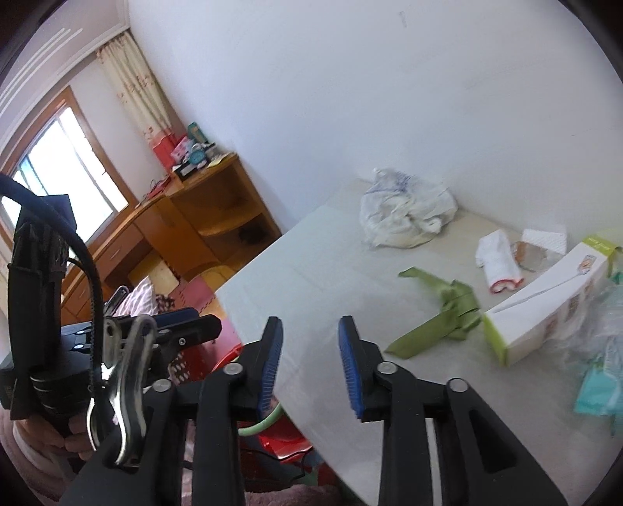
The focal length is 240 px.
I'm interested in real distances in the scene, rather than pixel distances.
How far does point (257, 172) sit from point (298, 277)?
853 millimetres

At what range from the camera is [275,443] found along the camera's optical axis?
0.61 m

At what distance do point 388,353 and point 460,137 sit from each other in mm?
315

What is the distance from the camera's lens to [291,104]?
1.663ft

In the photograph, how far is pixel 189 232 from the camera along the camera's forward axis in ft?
5.21

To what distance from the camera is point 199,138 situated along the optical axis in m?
1.36

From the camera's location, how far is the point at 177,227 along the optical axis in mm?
1616

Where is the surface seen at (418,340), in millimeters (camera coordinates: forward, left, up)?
(243, -121, -91)

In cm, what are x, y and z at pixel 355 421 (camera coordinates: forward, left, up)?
(21.2, -4.6, -17.4)

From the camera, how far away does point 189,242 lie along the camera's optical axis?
172.4 centimetres

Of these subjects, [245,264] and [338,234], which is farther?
[245,264]

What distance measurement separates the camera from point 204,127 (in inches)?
49.14

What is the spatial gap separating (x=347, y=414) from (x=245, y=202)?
4.939ft

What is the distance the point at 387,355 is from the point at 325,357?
77 mm

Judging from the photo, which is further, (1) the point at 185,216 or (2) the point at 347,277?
(1) the point at 185,216

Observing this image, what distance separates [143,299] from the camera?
3.436 feet

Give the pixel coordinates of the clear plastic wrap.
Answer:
(595, 323)
